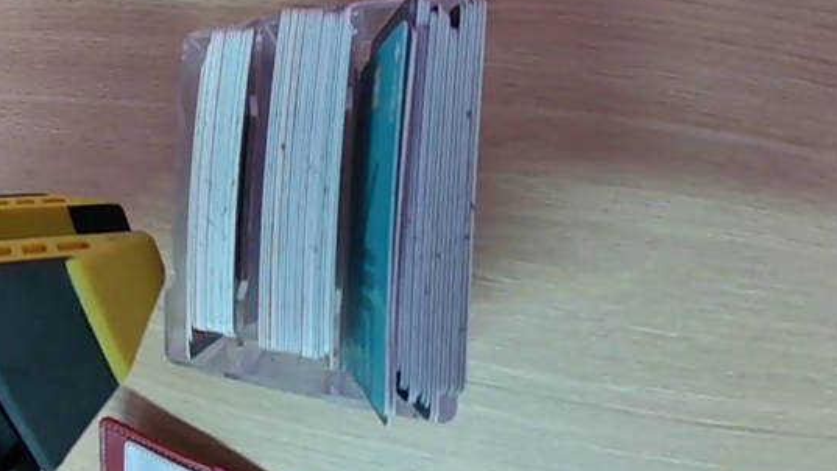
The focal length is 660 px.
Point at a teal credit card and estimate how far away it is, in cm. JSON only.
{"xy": [385, 77], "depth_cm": 14.4}
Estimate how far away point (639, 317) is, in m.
0.205
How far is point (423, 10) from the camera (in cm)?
13.7
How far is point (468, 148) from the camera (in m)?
0.138
